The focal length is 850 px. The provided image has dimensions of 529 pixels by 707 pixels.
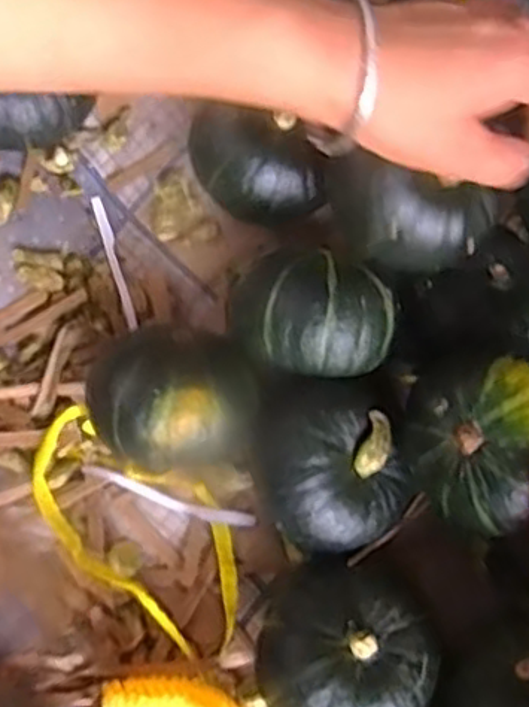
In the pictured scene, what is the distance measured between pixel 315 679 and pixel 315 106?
0.260 meters

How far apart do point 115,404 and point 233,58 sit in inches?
7.45

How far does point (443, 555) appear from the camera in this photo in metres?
0.477

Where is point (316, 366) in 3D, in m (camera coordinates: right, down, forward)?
(0.027, 0.006, 0.433)

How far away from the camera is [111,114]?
52.1 centimetres

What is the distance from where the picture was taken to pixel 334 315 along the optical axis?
16.60 inches

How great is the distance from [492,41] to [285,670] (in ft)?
0.970

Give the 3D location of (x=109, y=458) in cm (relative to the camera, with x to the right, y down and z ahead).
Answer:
(-8.5, 5.7, 48.2)

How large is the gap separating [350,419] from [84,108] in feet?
0.812

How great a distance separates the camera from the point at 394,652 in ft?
1.369

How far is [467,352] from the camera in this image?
0.425 metres

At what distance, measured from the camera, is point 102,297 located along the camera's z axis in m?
0.506

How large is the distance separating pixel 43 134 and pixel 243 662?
0.314 meters

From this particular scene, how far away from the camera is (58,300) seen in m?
0.500

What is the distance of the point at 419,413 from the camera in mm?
417

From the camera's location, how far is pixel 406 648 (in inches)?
16.56

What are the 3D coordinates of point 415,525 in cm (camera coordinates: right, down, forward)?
(8.5, 9.5, 48.1)

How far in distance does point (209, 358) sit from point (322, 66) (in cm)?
18.0

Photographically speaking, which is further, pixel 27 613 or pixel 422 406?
pixel 27 613
